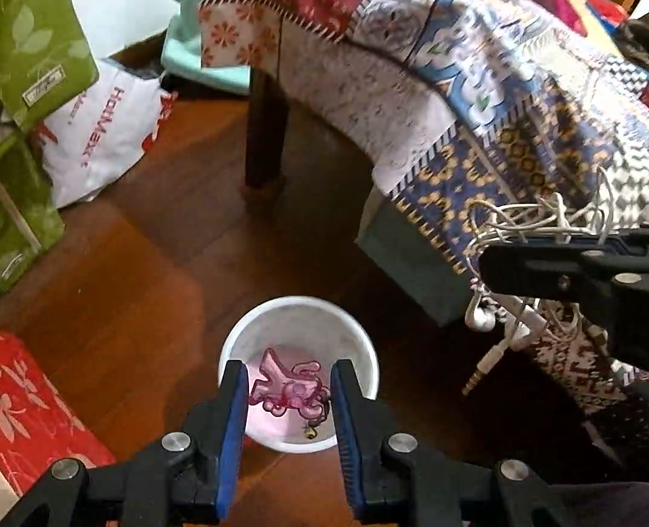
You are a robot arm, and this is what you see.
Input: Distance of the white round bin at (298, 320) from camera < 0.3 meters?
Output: no
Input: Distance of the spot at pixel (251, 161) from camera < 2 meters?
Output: yes
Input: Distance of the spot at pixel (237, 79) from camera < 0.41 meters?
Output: no
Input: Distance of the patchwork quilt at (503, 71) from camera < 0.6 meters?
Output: yes
